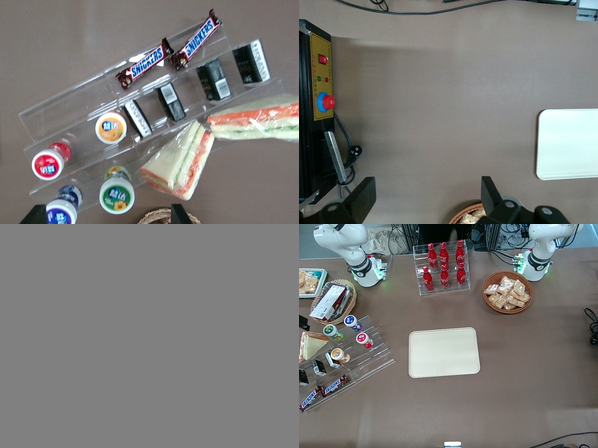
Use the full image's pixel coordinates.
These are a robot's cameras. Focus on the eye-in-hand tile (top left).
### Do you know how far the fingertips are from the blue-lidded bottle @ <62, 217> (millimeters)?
218 millimeters away.

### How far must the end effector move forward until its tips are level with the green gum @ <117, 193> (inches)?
6.6 inches from the fingertips.

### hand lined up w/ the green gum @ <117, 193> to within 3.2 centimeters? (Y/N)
N.

